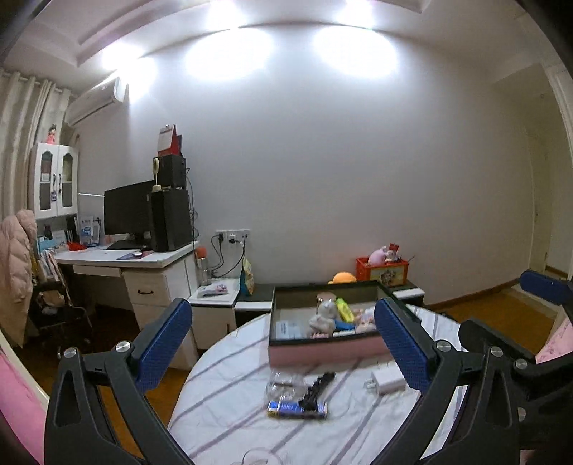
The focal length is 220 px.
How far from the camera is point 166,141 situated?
3.774 feet

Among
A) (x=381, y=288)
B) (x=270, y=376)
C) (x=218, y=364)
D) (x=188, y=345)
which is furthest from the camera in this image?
(x=188, y=345)

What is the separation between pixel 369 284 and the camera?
537 mm

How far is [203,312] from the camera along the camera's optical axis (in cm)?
115.2

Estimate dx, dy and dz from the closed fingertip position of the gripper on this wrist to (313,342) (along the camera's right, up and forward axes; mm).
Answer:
(52, -135, 187)

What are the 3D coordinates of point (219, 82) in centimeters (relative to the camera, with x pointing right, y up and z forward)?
(-45.8, 114.1, 131.5)

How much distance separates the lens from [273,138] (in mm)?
1376

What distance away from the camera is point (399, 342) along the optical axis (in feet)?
0.249

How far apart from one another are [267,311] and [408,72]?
2137 mm

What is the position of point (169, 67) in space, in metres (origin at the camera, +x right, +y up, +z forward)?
(-0.947, 1.433, 1.288)

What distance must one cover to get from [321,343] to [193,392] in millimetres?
217

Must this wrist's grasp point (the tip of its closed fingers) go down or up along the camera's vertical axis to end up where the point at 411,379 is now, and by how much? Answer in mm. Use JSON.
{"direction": "down", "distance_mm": 21}

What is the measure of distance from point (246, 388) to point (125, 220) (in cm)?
152.9

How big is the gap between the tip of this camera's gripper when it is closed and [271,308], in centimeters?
32.7

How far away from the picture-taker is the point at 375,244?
4.813 feet

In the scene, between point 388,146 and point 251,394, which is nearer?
point 251,394

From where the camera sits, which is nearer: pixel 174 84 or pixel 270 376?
pixel 270 376

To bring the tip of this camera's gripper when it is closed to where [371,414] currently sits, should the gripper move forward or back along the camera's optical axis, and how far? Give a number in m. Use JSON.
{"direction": "forward", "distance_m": 0.069}

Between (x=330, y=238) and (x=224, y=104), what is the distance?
1.215 m

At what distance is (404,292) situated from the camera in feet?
3.812

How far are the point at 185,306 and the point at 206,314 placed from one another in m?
1.199

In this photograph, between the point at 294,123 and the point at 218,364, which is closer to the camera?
the point at 218,364

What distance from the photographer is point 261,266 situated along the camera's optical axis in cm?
150.5

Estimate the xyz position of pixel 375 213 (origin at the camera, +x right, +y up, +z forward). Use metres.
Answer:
(0.656, 0.153, 1.435)

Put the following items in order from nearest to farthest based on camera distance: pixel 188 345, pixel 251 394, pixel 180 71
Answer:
pixel 251 394, pixel 188 345, pixel 180 71

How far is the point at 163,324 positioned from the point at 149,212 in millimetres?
1278

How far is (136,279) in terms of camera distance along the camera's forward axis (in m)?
0.971
